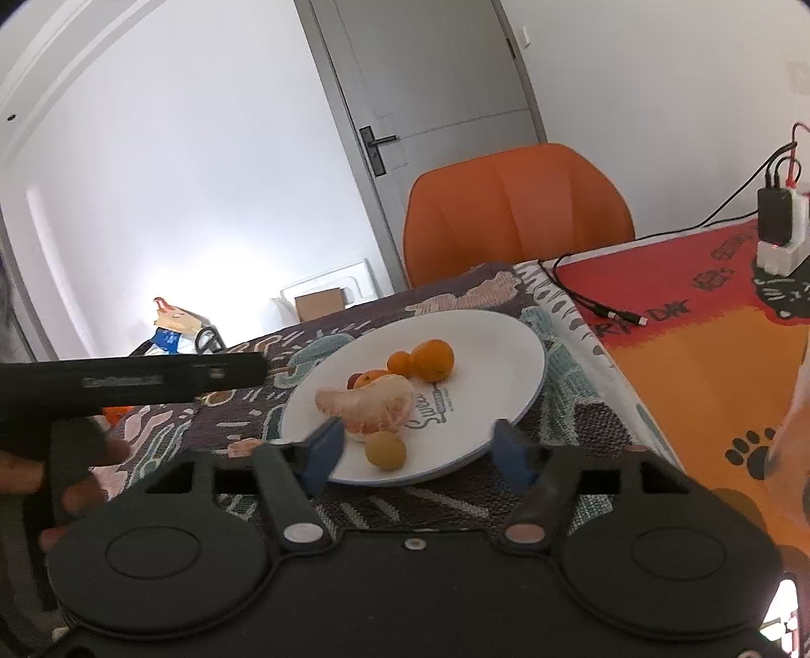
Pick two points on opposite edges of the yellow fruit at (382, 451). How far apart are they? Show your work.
Physical span ~ 2.8 cm
Edge pixels: (364, 451), (406, 451)
Apparent span = 406 - 364 = 42 px
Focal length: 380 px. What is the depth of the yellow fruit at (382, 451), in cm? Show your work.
Depth = focal length * physical span / apparent span = 380 * 2.8 / 42 = 25.3 cm
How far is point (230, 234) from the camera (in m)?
1.695
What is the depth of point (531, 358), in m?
0.262
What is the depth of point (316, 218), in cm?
167.5
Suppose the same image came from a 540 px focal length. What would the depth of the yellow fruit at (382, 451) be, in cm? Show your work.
Depth = focal length * physical span / apparent span = 540 * 2.8 / 42 = 36.0 cm
